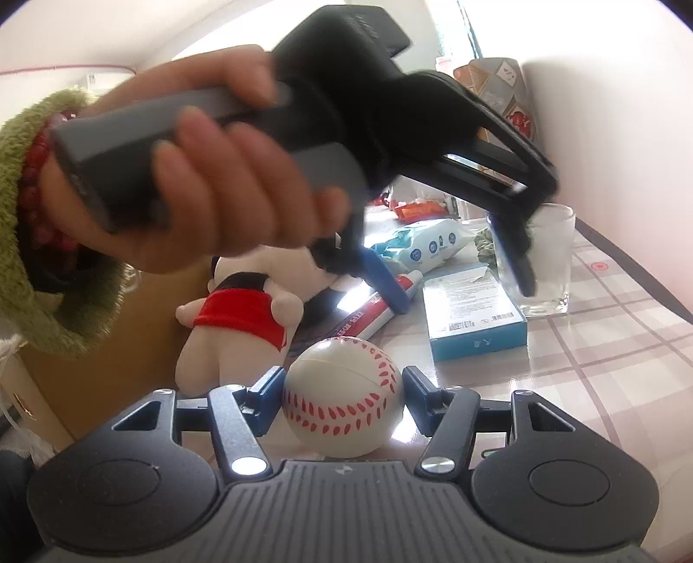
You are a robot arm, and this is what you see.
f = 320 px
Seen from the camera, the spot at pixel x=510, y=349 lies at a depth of 19.8 centimeters.
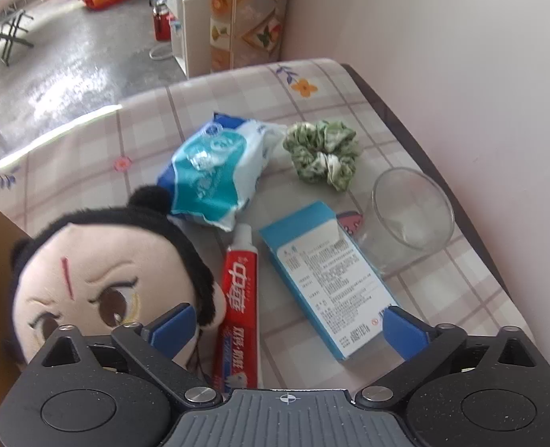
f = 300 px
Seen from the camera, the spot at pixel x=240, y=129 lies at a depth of 26.9 centimeters.
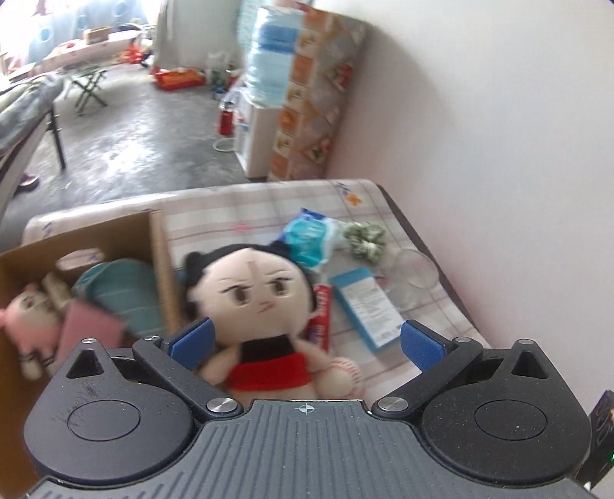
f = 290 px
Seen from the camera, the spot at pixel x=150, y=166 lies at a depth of 120.5 centimeters.
